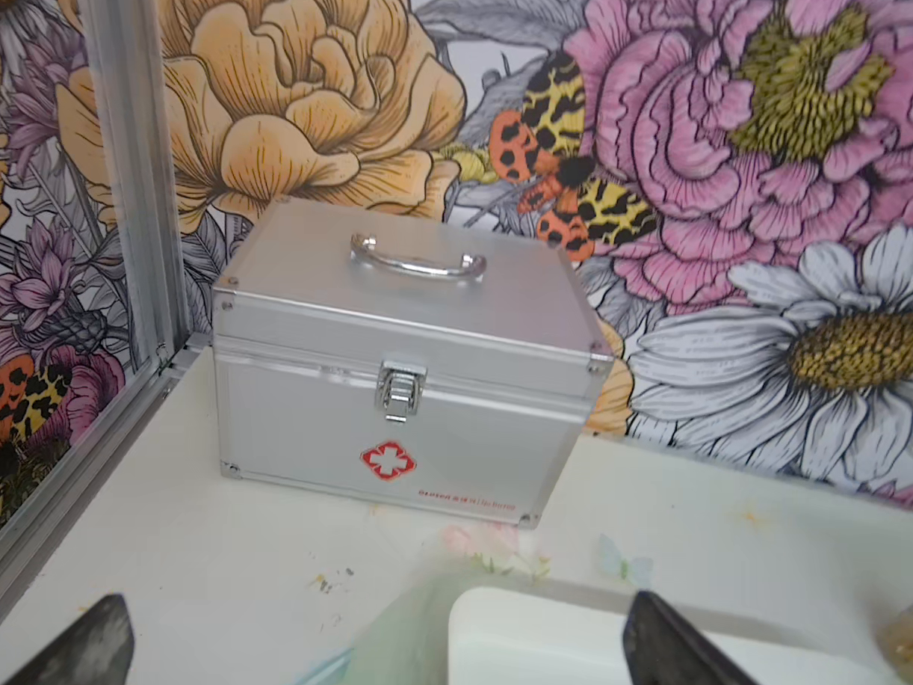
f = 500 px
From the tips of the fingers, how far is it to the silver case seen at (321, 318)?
22.5 cm
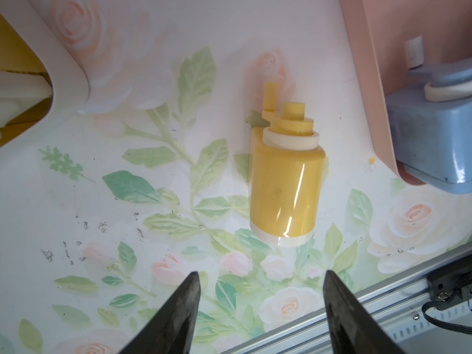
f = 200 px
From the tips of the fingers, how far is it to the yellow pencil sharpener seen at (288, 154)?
6.6 cm
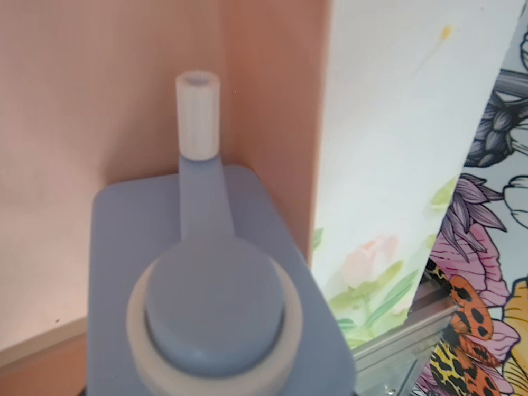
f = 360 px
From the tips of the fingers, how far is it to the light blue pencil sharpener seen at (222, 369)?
4.0 cm
